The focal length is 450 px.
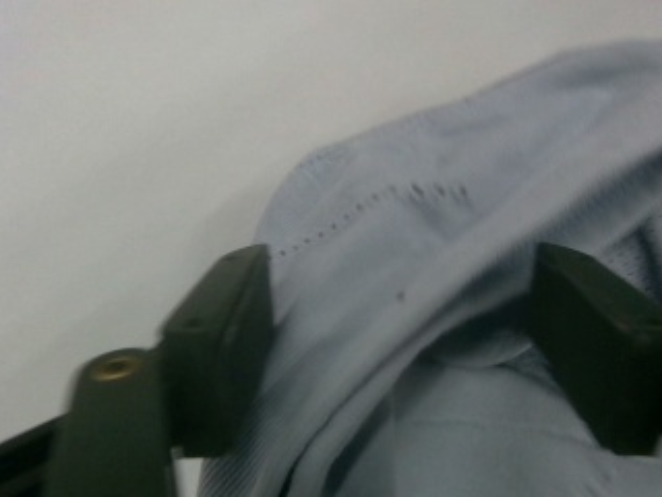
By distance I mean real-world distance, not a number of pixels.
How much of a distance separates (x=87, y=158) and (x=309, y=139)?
0.091m

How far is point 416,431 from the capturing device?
0.418 ft

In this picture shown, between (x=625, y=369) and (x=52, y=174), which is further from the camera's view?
(x=52, y=174)

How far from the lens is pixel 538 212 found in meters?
0.100

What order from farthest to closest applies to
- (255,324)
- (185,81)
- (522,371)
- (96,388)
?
1. (185,81)
2. (522,371)
3. (255,324)
4. (96,388)

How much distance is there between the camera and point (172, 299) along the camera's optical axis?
0.161 metres

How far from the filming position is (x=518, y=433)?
0.130 metres

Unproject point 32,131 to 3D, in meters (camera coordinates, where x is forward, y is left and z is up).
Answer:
(0.191, 0.123, 0.048)

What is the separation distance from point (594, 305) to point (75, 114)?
0.685 ft

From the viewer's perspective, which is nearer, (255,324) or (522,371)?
(255,324)

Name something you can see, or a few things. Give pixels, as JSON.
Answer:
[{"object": "garment", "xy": [499, 156]}]

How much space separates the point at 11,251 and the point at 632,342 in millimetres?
187

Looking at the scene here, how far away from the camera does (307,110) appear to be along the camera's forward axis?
0.214 metres

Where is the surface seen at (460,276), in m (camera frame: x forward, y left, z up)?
(0.094, -0.027, -0.006)

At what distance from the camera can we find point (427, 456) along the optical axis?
0.405 feet

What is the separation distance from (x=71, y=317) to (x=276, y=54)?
157 mm

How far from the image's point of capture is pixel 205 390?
72 mm

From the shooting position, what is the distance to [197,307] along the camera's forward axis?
0.259 ft
